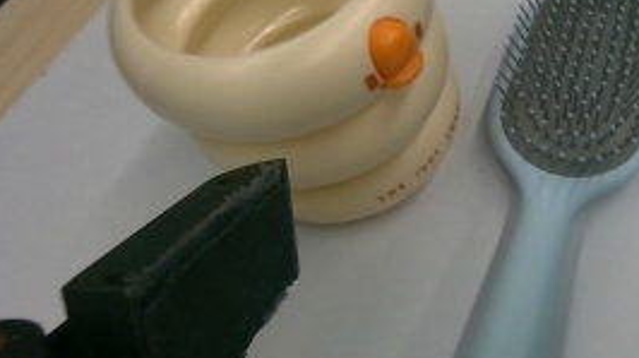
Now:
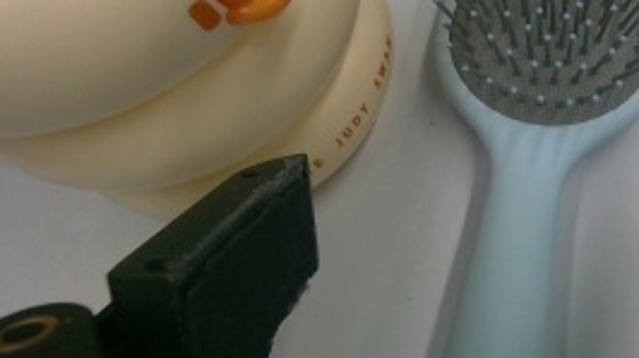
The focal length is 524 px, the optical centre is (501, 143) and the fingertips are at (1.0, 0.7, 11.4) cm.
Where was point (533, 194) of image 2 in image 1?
[549, 226]
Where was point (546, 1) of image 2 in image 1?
[571, 90]
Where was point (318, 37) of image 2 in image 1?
[419, 101]
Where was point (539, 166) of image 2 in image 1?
[556, 206]
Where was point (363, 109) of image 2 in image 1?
[436, 152]
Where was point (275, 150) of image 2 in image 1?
[377, 172]
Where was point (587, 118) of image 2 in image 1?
[594, 174]
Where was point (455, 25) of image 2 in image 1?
[506, 100]
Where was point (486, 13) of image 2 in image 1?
[529, 94]
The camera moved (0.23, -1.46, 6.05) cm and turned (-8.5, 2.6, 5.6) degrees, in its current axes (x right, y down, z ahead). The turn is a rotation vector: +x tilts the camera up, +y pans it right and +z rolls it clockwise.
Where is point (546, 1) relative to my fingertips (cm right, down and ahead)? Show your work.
In image 1: (571, 90)
Lens distortion: small
Corrected for the turn = (571, 90) rotated by (8.5, -2.6, -5.6) degrees = (539, 5)
Parallax in x = 539 - 546 = -7 px, too small to triangulate
Depth by eye ≈ 15.1 cm
Right of the camera = (x - centre x) × depth / focal length = (546 - 501) × 15.1 / 524 = 1.3 cm
Down from the camera = (y - centre y) × depth / focal length = (1 - 143) × 15.1 / 524 = -4.1 cm
From the fingertips = (right, down, depth) - fingertips = (1.3, -4.1, 15.1) - (1.0, 0.7, 11.4) = (0.3, -4.8, 3.7) cm
Between the fingers? no
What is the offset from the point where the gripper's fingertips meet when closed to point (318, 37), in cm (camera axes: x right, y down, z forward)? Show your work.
In image 1: (419, 101)
Lens distortion: small
Corrected for the turn = (419, 101) rotated by (8.5, -2.6, -5.6) degrees = (385, 30)
Parallax in x = 385 - 318 = 67 px
Pixels from centre = 385 - 501 = -116 px
Depth = (focal length × move right - pixels from centre × move ahead) / parallax = (524 × 0.23 - (-116) × 6.05) / 67 = (120.52 - (-701.8)) / 67 = 822.32 / 67 = 12.3 cm
Right of the camera = (x - centre x) × depth / focal length = (318 - 501) × 12.3 / 524 = -4.3 cm
Down from the camera = (y - centre y) × depth / focal length = (37 - 143) × 12.3 / 524 = -2.5 cm
From the fingertips = (right, down, depth) - fingertips = (-4.3, -2.5, 12.3) - (1.0, 0.7, 11.4) = (-5.3, -3.2, 0.9) cm
Between the fingers? no
